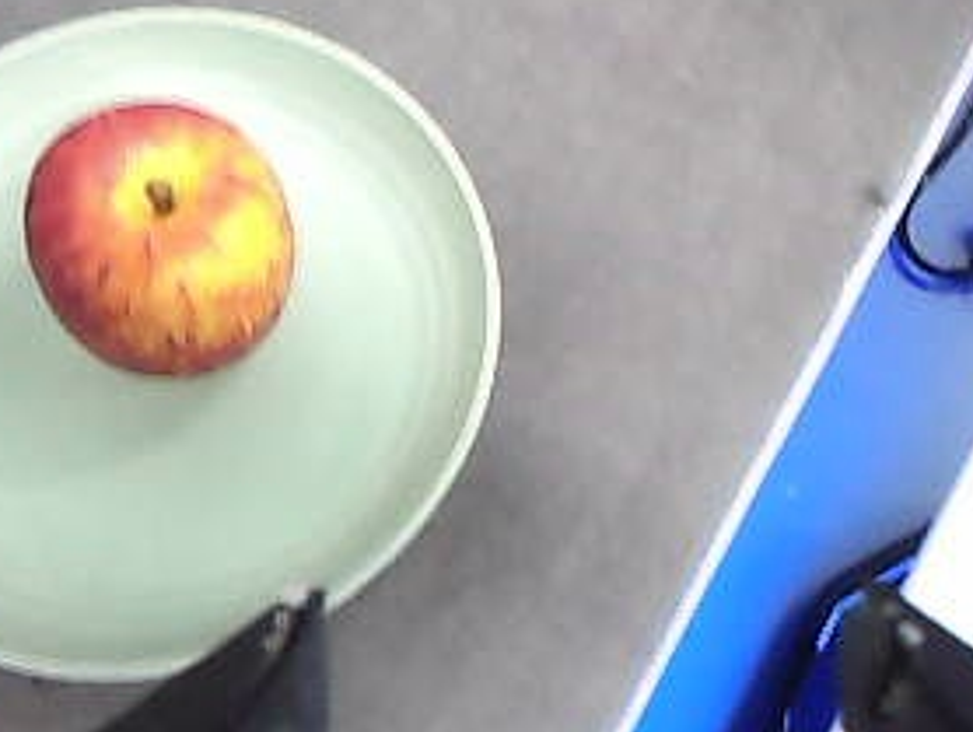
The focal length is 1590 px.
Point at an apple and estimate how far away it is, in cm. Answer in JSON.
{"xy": [155, 208], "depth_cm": 41.4}
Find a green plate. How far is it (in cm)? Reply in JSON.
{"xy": [68, 516], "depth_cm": 45.7}
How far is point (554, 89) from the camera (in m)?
0.502
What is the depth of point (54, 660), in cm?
43.3
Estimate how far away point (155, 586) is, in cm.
45.0
